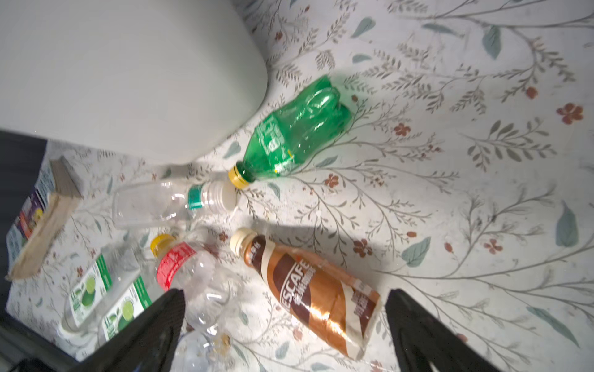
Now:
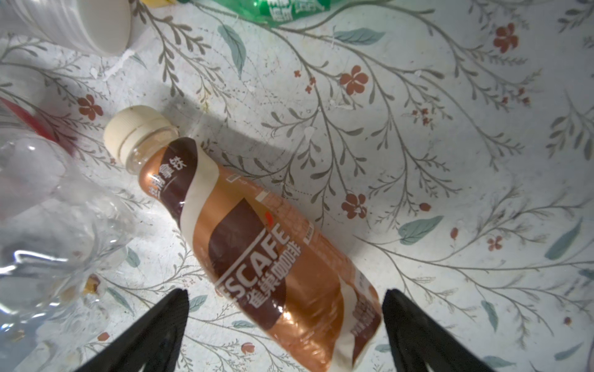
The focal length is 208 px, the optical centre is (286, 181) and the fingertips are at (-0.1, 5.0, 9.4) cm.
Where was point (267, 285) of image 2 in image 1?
[300, 289]
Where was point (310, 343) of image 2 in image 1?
[330, 322]
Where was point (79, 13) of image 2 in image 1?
[222, 201]
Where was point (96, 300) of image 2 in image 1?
[228, 356]
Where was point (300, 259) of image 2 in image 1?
[316, 274]
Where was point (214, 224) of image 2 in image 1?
[273, 267]
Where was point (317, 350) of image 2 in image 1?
[336, 327]
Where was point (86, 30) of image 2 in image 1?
[223, 206]
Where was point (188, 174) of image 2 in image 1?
[262, 248]
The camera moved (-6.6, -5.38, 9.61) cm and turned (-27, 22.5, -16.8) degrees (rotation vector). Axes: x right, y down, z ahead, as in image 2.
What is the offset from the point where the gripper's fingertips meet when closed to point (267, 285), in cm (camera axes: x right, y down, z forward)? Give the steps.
Match in image 1: (300, 289)
Lens distortion: small
With the camera's turn undone = (300, 289) rotated by (27, -22.5, 16.8) degrees = (202, 174)
Shift in y = 174 - 285 = -111 px
Pixels from centre = 174 - 181 = -7 px
Depth = (focal length * move down - pixels from centre * move ahead) / shift = (208 * (-5.38) - (-7) * 9.61) / (-111) = (-1119.04 - (-67.27)) / (-111) = -1051.77 / (-111) = 9.5 cm
Right of the camera ≈ -0.9 cm
Down from the camera ≈ 4.4 cm
From the fingertips = (right, down, depth) - fingertips = (-0.9, 4.4, 9.5) - (-0.1, 5.0, 9.4) = (-0.8, -0.6, 0.1) cm
Between the fingers? yes
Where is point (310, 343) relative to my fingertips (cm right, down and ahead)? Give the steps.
Match in image 1: (330, 322)
Lens distortion: small
With the camera's turn undone = (330, 322) rotated by (27, -22.5, 16.8) degrees = (223, 203)
Shift in y = 203 - 343 = -140 px
Pixels from centre = 203 - 181 = 22 px
Depth = (focal length * move down - pixels from centre * move ahead) / shift = (208 * (-5.38) - 22 * 9.61) / (-140) = (-1119.04 - 211.42) / (-140) = -1330.46 / (-140) = 9.5 cm
Right of the camera ≈ 1.1 cm
Down from the camera ≈ 6.9 cm
From the fingertips = (right, down, depth) - fingertips = (1.1, 6.9, 9.5) - (-0.1, 5.0, 9.4) = (1.2, 1.9, 0.1) cm
Between the fingers? maybe
